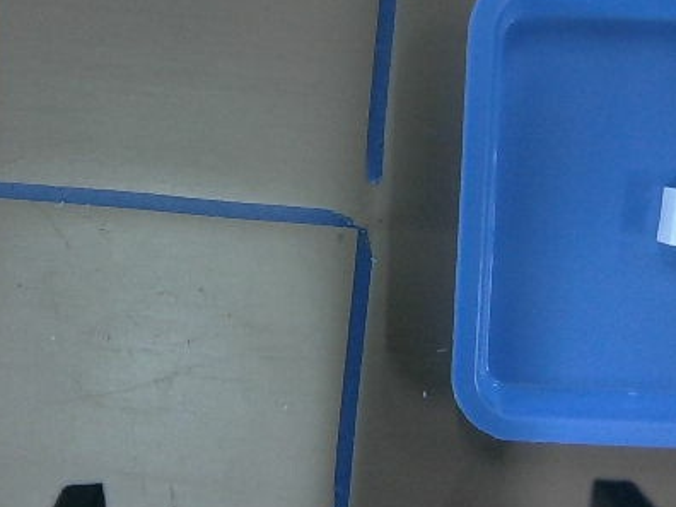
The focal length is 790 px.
depth from camera for the spot at <318, 75>
(in millimetres) A rough figure will do. Tell me briefly. Depth: 460mm.
What's the camera's distance to the spot at <355, 96>? (in millimetres) A rough figure will do. Tell me briefly. Around 462mm.
Compute the norm of the vector from the spot at <137, 185> to the spot at <396, 284>. (in millimetres) A rough figure will do. Answer in a sentence. My estimate is 167mm.
Say the depth of the spot at <477, 297>. (in millimetres) A rough figure will do. Tell me briefly. Depth: 448mm.
At what distance from the camera does the spot at <137, 185> appear? (in millimetres) A rough figure will do. Answer in a sentence. I'd say 469mm.
how far is the spot at <145, 188> from the spot at <477, 297> in real life
(in millimetres) A rough figure will do. Tell me briefly. Roughly 204mm.
